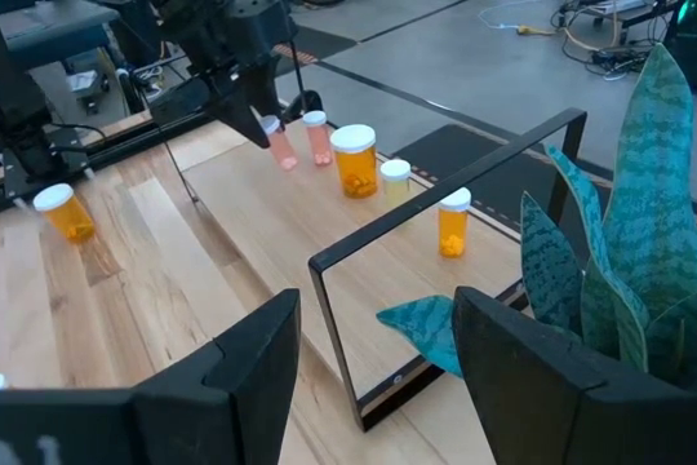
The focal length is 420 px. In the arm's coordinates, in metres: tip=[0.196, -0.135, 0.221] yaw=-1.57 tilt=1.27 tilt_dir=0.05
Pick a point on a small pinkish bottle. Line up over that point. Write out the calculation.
Small pinkish bottle: at (280, 149)
Going straight down, the gripper lands: below the image
Error right in the image ≈ -0.100 m
Error up in the image ≈ 0.362 m
Image right, in the arm's axes = (cos(yaw), sin(yaw)) = (cos(-1.57), sin(-1.57)) = (0.001, -1.000)
Image up, in the arm's axes = (-sin(yaw), cos(yaw)) = (1.000, 0.001)
Move = error right × image right + error up × image up = -0.100 × (0.001, -1.000) + 0.362 × (1.000, 0.001) = (0.362, 0.100) m
New position = tip + move = (0.196, -0.135) + (0.362, 0.100) = (0.558, -0.035) m
Distance to move = √(0.362² + 0.100²) = 0.376 m
Lined up to begin with (within 0.02 m)? 0.376 ≥ 0.02, so no
